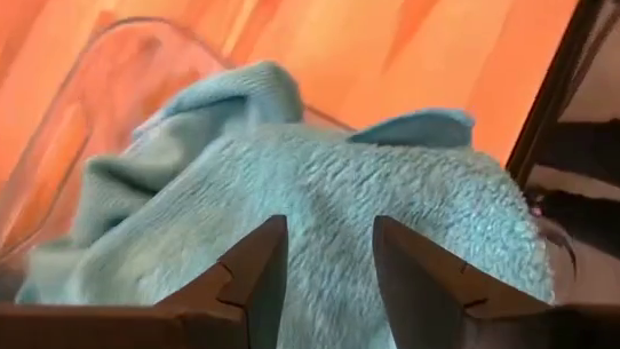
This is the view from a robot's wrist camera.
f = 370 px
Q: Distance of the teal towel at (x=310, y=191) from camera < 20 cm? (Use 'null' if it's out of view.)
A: Yes.
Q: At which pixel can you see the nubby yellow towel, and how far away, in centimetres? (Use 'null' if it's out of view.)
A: null
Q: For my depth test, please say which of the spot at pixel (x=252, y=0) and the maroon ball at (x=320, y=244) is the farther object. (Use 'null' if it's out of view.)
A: null
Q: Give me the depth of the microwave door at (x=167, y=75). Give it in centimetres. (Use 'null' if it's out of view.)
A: null
